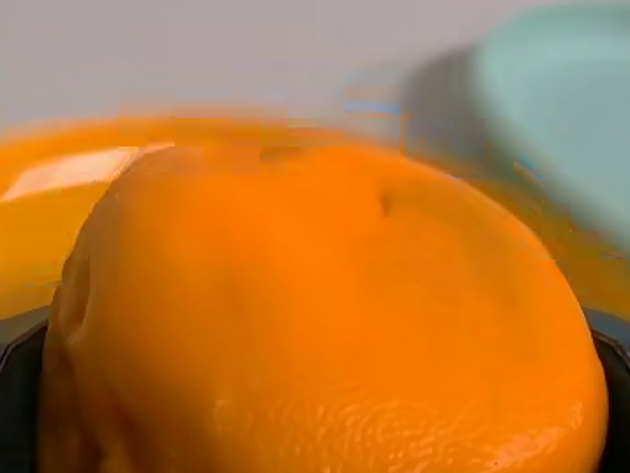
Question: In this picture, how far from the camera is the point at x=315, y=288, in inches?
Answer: Roughly 2.7 in.

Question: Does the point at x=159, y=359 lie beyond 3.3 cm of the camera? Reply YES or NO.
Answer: YES.

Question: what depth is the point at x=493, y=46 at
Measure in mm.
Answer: Roughly 283 mm.

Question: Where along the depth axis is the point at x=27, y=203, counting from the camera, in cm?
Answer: Roughly 17.3 cm.

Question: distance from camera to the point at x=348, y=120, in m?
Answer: Roughly 0.246 m.

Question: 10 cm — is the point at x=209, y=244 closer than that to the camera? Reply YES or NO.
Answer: YES.

